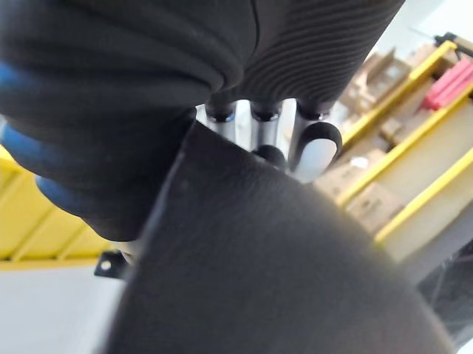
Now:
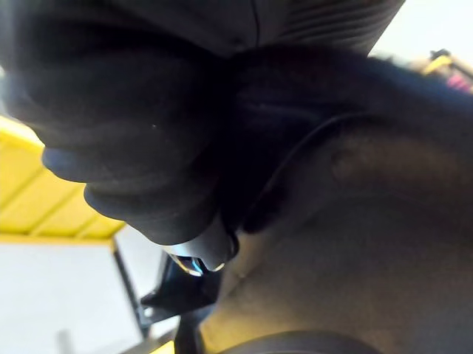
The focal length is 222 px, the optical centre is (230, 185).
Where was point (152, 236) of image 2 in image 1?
on the gripper
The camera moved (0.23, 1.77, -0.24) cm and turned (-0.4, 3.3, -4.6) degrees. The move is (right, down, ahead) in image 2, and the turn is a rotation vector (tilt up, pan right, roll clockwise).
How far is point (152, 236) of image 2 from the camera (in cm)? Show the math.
Match in image 1: it moves with the camera, so can't triangulate
Depth by eye ~ 7.8 cm
